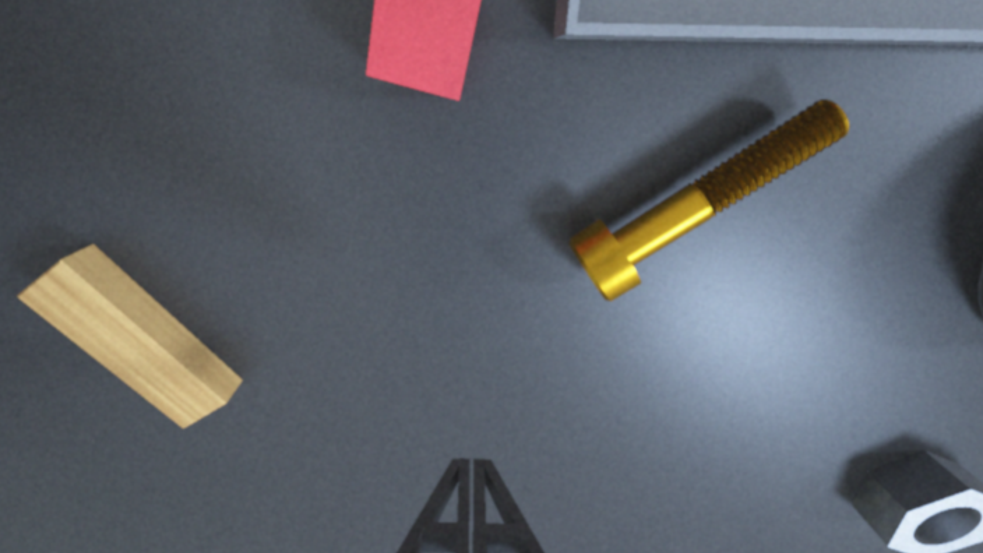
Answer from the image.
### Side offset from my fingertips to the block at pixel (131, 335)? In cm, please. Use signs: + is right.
-10.9

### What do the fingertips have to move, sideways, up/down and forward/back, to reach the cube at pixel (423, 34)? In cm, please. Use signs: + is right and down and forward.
[-1.1, -8.9, 3.8]

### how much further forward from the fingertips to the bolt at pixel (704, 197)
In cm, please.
4.5

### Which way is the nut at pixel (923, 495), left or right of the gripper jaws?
right

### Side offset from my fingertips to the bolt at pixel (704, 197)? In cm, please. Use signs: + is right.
6.2

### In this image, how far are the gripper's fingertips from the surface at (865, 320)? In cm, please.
15.2

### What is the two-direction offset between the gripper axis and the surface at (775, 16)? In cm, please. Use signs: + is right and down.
[7.5, -9.4]

